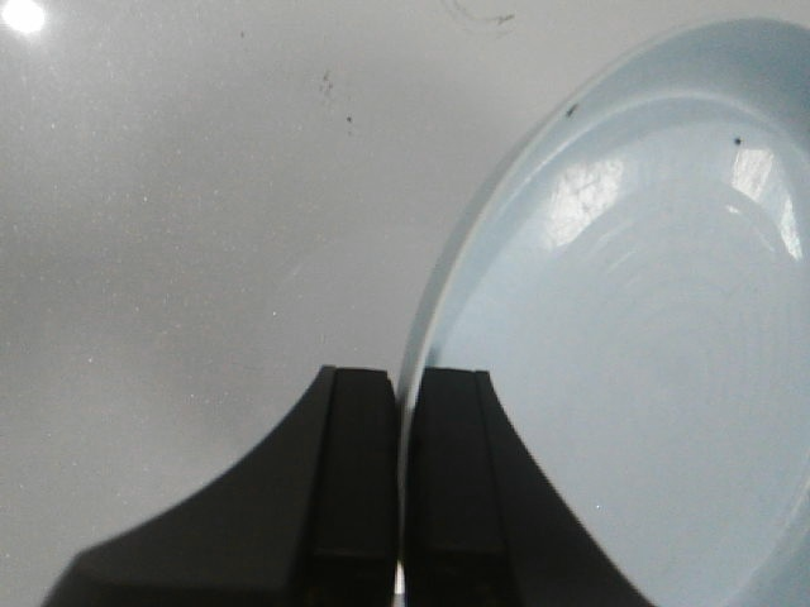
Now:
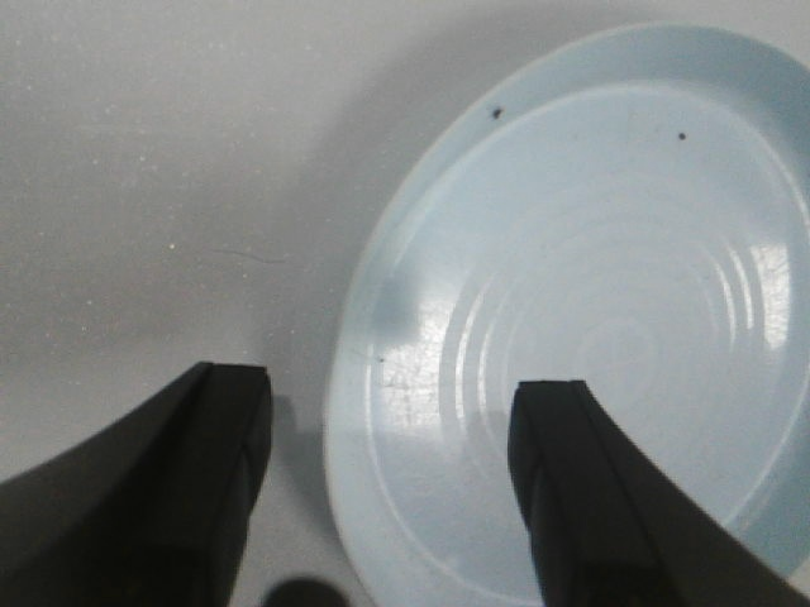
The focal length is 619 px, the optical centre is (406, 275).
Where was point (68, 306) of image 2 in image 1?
[122, 401]
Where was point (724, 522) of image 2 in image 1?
[610, 556]
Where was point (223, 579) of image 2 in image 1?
on the gripper
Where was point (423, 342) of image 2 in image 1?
hidden
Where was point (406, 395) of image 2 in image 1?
hidden
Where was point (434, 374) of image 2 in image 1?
hidden
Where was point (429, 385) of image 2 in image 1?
hidden
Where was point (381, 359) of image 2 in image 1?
hidden
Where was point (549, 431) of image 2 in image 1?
on the gripper
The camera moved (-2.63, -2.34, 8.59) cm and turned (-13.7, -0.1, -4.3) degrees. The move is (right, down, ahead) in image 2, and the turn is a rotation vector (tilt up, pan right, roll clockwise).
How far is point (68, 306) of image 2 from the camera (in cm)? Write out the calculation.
Match in image 1: (122, 401)
Lens distortion: small
Without the rotation = (122, 401) rotated by (13.7, 0.1, 4.3) degrees = (125, 230)
Shift in y = 230 − 306 = -76 px
Pixels from centre = 230 − 275 = -45 px
Depth = (focal length × move down − pixels from centre × move ahead) ÷ shift = (619 × (-2.34) − (-45) × 8.59) ÷ (-76) = (-1448.46 − (-386.55)) ÷ (-76) = -1061.91 ÷ (-76) = 14.0 cm
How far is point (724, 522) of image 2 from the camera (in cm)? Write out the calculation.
Match in image 1: (610, 556)
Lens distortion: small
Without the rotation = (610, 556) rotated by (13.7, 0.1, 4.3) degrees = (581, 405)
Shift in x = 581 − 724 = -143 px
Pixels from centre = 581 − 406 = 175 px
Depth = (focal length × move right − pixels from centre × move ahead) ÷ shift = (619 × (-2.63) − 175 × 8.59) ÷ (-143) = (-1627.97 − 1503.25) ÷ (-143) = -3131.22 ÷ (-143) = 21.9 cm
